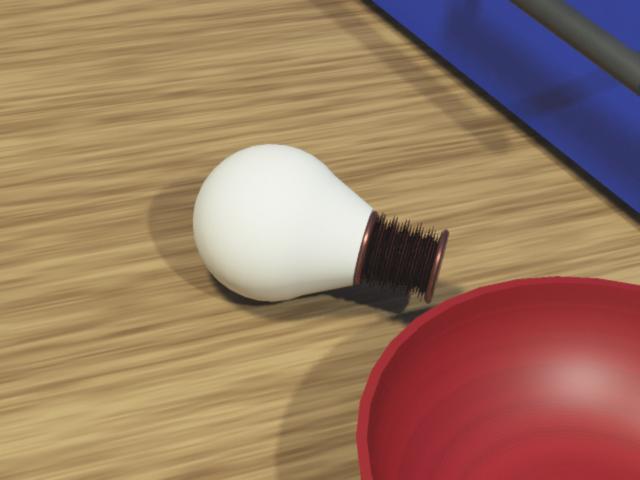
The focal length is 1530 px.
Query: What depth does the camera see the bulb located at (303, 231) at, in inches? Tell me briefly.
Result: Estimated at 18.9 inches.
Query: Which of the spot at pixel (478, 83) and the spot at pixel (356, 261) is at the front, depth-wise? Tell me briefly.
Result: The nearer one is the spot at pixel (356, 261).
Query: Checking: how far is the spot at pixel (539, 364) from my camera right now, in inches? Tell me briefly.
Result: It's roughly 18.9 inches from the lens.
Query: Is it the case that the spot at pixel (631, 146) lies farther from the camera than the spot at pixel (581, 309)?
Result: Yep.
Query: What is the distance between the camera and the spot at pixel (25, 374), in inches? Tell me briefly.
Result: It's about 18.6 inches away.
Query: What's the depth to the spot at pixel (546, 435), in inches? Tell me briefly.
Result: 18.7 inches, roughly.
